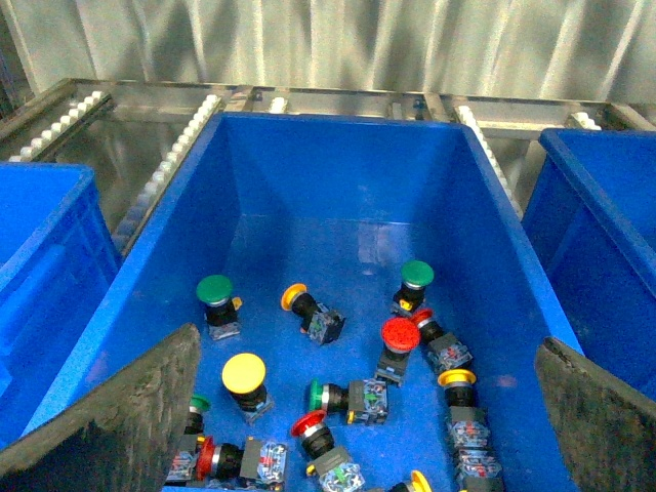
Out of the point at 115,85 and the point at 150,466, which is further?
the point at 115,85

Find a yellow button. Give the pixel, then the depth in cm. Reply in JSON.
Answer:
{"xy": [244, 375], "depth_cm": 36.2}

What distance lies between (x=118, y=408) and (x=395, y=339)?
34.4cm

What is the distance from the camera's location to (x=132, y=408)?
0.241 ft

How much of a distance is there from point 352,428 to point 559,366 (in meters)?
0.35

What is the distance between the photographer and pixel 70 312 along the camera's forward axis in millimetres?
387

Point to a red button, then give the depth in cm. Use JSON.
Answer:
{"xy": [400, 334], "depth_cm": 39.8}

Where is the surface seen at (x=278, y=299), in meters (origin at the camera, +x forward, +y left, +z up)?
(0.541, 0.066, -0.062)

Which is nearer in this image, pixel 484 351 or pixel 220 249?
pixel 484 351

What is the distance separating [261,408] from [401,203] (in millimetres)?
381

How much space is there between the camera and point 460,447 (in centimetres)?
37.1

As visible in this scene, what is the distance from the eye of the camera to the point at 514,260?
0.36m

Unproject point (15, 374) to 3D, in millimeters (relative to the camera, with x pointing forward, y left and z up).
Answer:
(326, 251, -98)

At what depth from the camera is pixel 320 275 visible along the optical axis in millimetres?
576

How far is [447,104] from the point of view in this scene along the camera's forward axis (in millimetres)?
959

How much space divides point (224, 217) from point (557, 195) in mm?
434

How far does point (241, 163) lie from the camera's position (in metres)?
0.62

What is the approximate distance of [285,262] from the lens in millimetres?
595

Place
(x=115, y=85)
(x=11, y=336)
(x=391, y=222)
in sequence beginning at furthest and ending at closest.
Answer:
(x=115, y=85) > (x=391, y=222) > (x=11, y=336)
